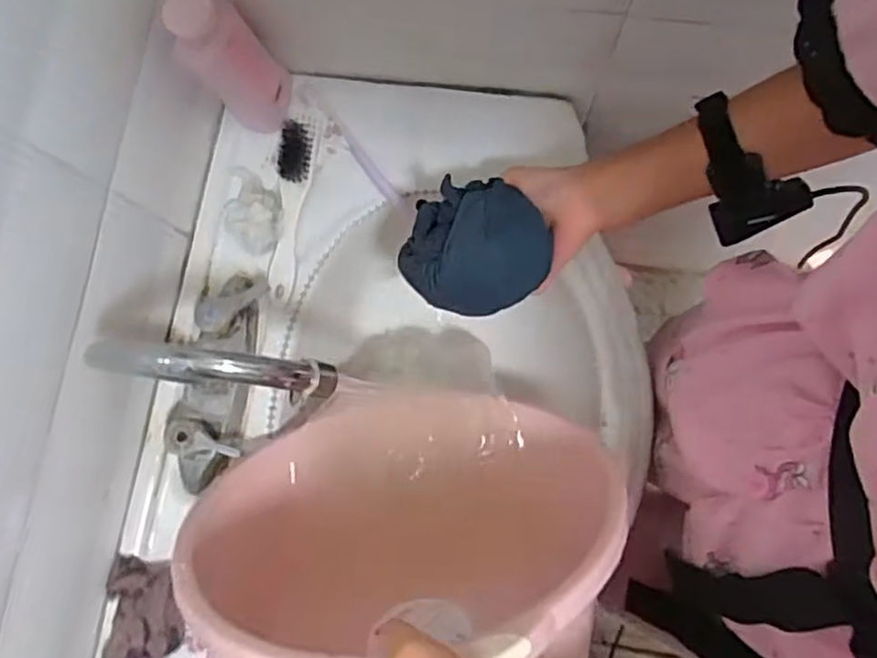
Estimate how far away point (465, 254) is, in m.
0.532
